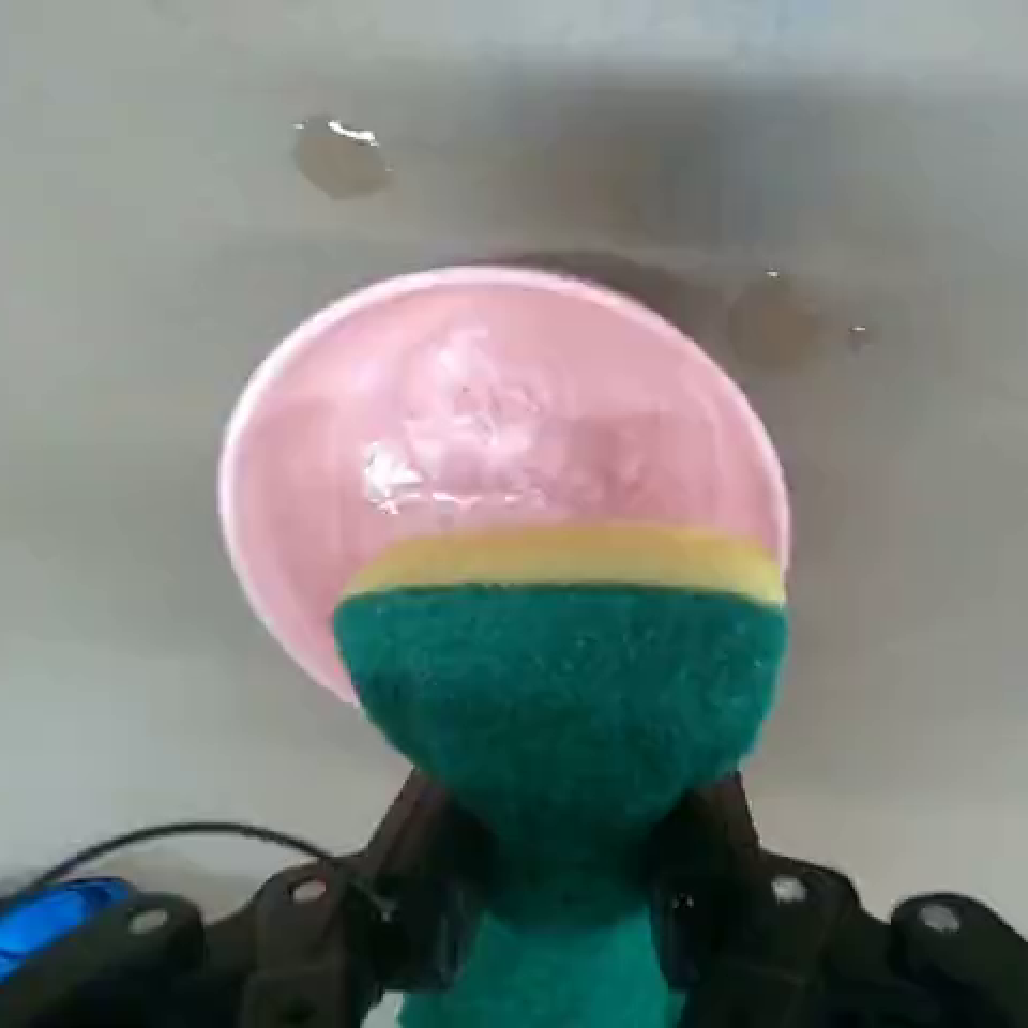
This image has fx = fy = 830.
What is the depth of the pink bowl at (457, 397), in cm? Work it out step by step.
True size: about 12.4 cm
Edges: (225, 536), (728, 379)
Apparent size = sqrt((728 - 225)^2 + (536 - 379)^2) = 527 px
Distance from the camera = focal length * true size / apparent size = 830 * 12.4 / 527 = 19.5 cm
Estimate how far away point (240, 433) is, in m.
0.183
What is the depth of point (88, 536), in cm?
26.9
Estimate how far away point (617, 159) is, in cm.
20.5
